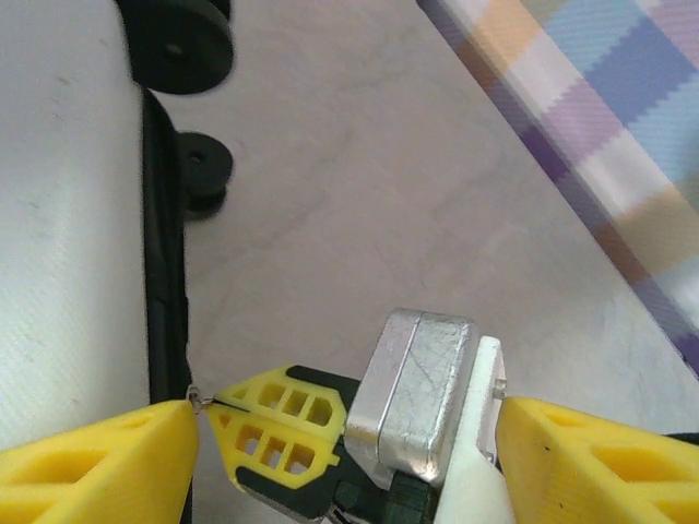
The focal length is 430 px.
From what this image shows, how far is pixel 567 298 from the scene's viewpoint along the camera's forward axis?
1.533ft

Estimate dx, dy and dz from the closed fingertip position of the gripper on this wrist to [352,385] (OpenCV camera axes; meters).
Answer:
(0.003, 0.012, 0.071)

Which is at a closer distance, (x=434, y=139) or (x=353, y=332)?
(x=353, y=332)

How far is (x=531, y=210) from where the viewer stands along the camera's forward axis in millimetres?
511

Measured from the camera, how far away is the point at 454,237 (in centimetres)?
44.4

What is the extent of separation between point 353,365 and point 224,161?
18.9 centimetres

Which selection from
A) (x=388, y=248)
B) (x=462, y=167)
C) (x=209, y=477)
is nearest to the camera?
(x=209, y=477)

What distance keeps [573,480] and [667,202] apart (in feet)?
1.957

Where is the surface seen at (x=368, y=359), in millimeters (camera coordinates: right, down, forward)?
(21, 78, 349)

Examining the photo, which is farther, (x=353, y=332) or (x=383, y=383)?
(x=353, y=332)

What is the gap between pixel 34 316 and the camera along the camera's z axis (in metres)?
0.082

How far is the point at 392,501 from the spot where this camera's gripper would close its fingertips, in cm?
2.0

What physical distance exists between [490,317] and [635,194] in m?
0.303

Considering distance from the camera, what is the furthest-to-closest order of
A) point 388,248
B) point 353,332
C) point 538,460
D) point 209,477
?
1. point 388,248
2. point 353,332
3. point 209,477
4. point 538,460

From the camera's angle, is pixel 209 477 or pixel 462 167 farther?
pixel 462 167

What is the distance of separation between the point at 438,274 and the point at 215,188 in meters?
0.220

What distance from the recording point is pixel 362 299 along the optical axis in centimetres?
37.1

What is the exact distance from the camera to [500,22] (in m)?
0.613

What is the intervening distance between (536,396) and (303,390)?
30.9 centimetres

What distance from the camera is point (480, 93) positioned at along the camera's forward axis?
22.89 inches

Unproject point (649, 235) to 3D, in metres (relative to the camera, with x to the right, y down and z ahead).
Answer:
(0.397, -0.037, 0.550)

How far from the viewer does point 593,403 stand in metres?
0.417

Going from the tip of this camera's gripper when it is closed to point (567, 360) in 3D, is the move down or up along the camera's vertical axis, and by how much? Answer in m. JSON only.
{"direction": "down", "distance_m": 0.063}

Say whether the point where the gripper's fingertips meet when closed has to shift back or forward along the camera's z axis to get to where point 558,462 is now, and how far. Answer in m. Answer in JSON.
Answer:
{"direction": "back", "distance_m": 0.025}

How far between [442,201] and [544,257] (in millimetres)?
136

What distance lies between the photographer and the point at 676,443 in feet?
0.227

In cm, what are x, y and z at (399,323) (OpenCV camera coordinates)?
(1.5, 1.7, 11.8)
